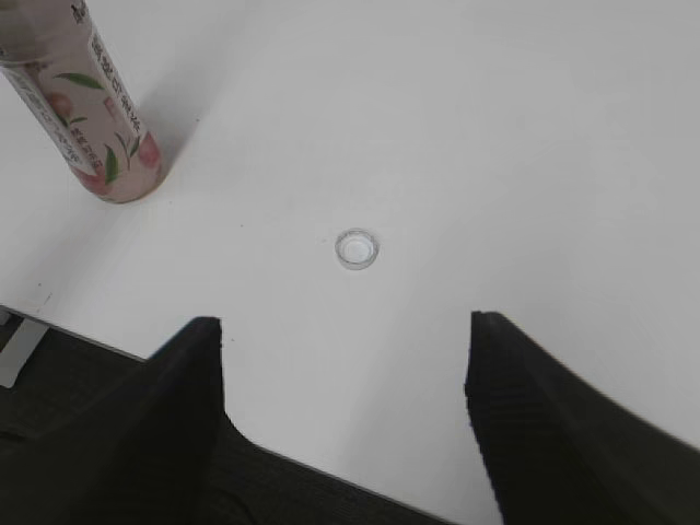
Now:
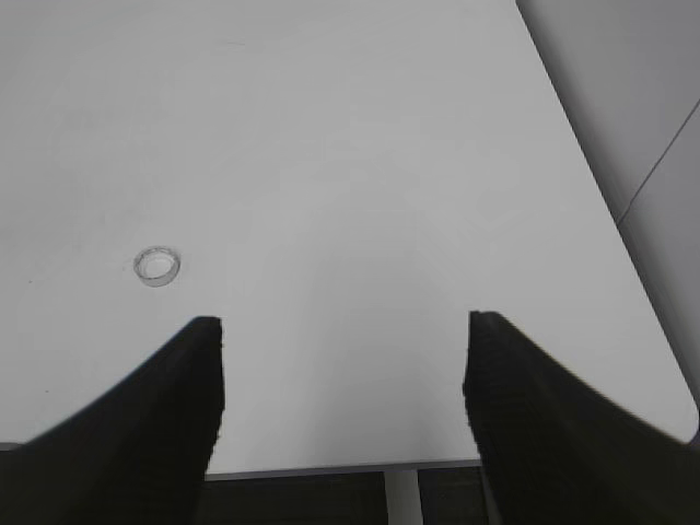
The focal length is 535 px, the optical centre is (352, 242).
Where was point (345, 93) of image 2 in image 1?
[602, 108]
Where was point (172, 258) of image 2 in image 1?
[372, 246]
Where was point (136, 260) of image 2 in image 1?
[338, 237]
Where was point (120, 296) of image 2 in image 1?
[316, 270]
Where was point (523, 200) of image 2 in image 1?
out of view
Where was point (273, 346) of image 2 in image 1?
[449, 376]
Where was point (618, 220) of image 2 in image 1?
out of view
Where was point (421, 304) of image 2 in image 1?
[626, 390]
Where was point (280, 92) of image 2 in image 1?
[527, 90]
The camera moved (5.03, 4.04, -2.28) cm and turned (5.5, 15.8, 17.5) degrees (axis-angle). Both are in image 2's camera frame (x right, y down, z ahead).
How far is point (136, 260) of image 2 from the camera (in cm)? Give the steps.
Match in image 1: (338, 237)
Lens distortion: small
Corrected for the turn = (338, 237) rotated by (-5.5, -15.8, -17.5) degrees = (194, 317)
Shift in x = 194 − 136 = 58 px
Pixels from centre = 194 − 352 = -158 px
Depth = (focal length × move right − pixels from centre × move ahead) ÷ shift = (535 × 5.03 − (-158) × (-2.28)) ÷ 58 = (2691.05 − 360.24) ÷ 58 = 2330.81 ÷ 58 = 40.2 cm
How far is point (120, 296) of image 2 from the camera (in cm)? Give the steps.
Match in image 1: (316, 270)
Lens distortion: small
Corrected for the turn = (316, 270) rotated by (-5.5, -15.8, -17.5) degrees = (181, 358)
Shift in y = 358 − 296 = 62 px
Pixels from centre = 358 − 242 = 116 px
Depth = (focal length × move down − pixels from centre × move ahead) ÷ shift = (535 × 4.04 − 116 × (-2.28)) ÷ 62 = (2161.4 − (-264.48)) ÷ 62 = 2425.88 ÷ 62 = 39.1 cm
